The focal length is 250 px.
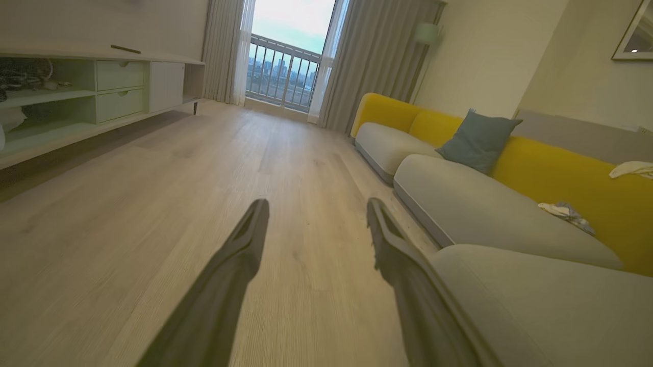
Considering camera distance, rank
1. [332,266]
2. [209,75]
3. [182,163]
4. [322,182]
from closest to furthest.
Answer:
1. [332,266]
2. [182,163]
3. [322,182]
4. [209,75]

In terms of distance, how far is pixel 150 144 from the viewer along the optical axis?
1532mm

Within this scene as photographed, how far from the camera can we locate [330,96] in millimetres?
3541

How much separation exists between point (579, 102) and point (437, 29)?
1990 millimetres

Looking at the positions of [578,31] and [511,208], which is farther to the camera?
[578,31]

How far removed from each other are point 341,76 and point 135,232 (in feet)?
10.39

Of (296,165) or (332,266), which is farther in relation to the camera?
(296,165)

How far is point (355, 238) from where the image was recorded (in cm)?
119.4

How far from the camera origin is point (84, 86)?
3.421 ft

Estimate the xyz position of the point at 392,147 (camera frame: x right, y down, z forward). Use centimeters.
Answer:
(54.4, -23.2, 201.6)

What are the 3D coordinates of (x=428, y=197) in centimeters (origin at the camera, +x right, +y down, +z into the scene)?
(60.3, 12.3, 145.2)

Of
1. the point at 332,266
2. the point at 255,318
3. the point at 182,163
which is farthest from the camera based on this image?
the point at 182,163

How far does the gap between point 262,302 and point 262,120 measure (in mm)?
2611

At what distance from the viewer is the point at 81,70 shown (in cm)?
101.8

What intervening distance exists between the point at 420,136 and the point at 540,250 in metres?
1.99

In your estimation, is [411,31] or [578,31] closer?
[578,31]

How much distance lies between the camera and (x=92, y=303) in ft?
1.96

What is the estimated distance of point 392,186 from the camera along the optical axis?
2.03 metres

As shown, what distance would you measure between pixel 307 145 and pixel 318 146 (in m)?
0.13

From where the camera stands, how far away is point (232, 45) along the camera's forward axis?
123.33 inches

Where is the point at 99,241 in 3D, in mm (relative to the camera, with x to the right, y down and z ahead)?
(-713, 210, 770)

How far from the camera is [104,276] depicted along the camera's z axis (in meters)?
0.67

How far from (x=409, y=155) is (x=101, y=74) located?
1844 millimetres
